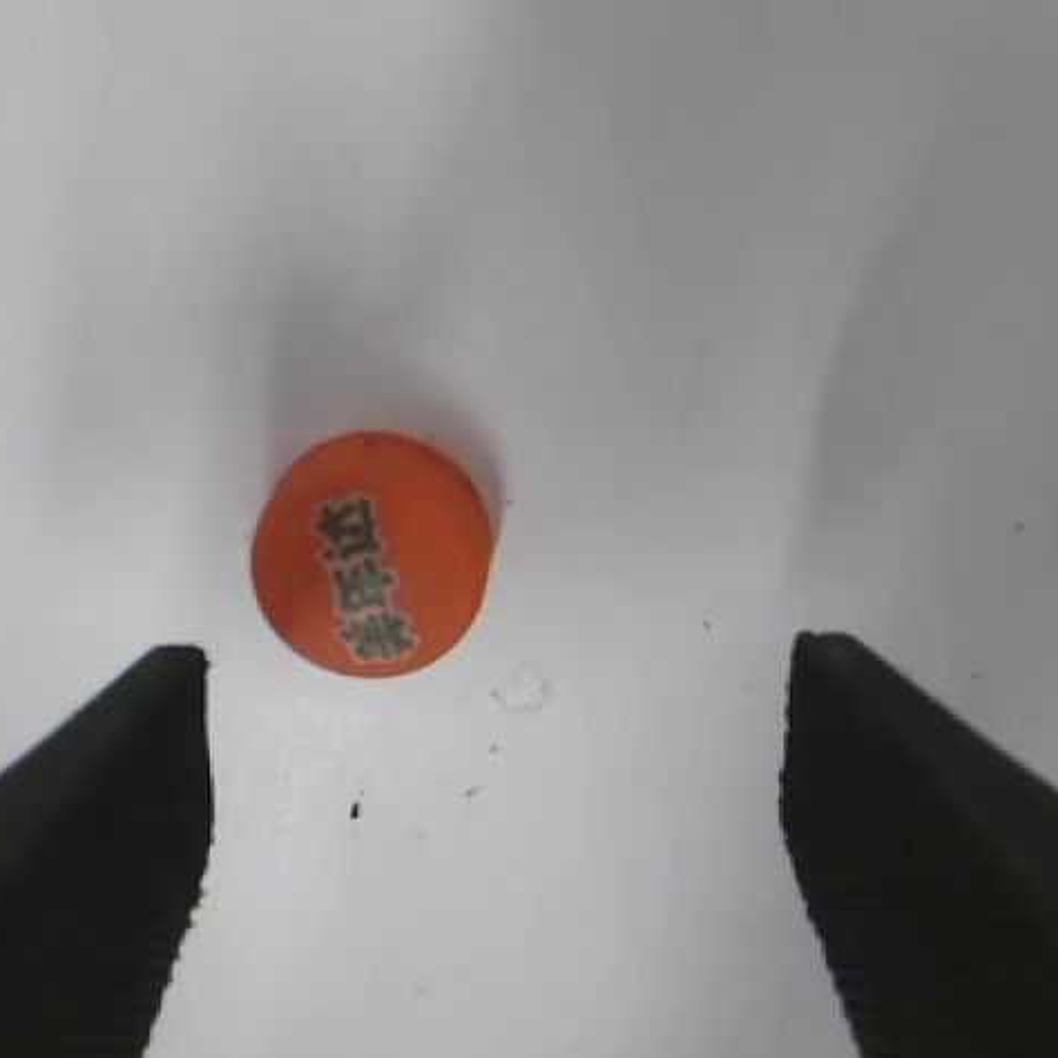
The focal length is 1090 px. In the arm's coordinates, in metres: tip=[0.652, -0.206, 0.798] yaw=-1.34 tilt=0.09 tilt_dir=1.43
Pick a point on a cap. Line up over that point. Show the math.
Cap: at (376, 552)
Going straight down, the gripper lands at: (513, 618)
Gap right in the image ≈ -0.016 m
Gap up in the image ≈ 0.015 m
Image right, in the arm's axes = (cos(yaw), sin(yaw)) = (cos(-1.34), sin(-1.34)) = (0.229, -0.973)
Image up, in the arm's axes = (-sin(yaw), cos(yaw)) = (0.973, 0.229)
Move = gap right · image right + gap up · image up = -0.016 · (0.229, -0.973) + 0.015 · (0.973, 0.229) = (0.011, 0.019) m
Goal = tip + move = (0.652, -0.206) + (0.011, 0.019) = (0.663, -0.187) m
Length of the move = √(0.011² + 0.019²) = 0.022 m
Lined up to begin with (within 0.02 m)? 0.022 ≥ 0.02, so no
